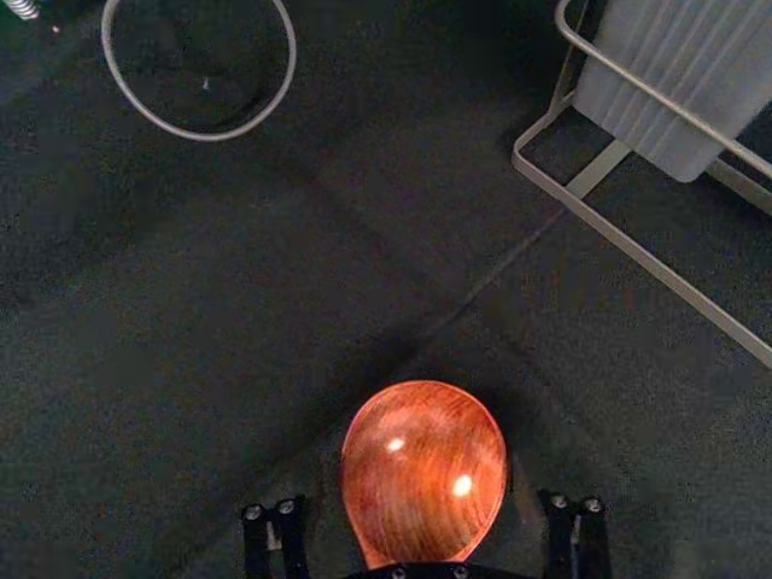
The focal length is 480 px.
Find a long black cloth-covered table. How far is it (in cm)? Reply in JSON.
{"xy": [303, 327], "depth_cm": 22.2}
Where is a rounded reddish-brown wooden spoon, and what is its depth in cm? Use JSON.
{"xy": [422, 474], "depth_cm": 16.5}
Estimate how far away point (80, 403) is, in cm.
21.8
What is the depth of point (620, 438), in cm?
19.6
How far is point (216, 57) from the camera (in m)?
0.279
